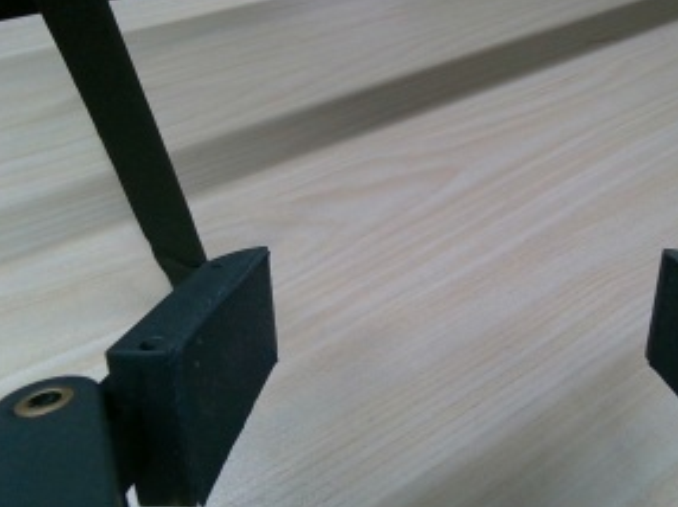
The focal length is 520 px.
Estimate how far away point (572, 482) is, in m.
0.102
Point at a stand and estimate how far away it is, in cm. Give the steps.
Position in the image: (124, 122)
Opposite edges: (95, 128), (147, 104)
Span in pixels = sqrt((147 - 95)^2 + (128 - 104)^2) = 57 px
True span ≈ 1.1 cm
Distance from the camera = focal length * true span / span in pixels = 520 * 1.1 / 57 = 10.0 cm
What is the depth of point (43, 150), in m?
0.203
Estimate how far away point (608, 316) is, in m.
0.132
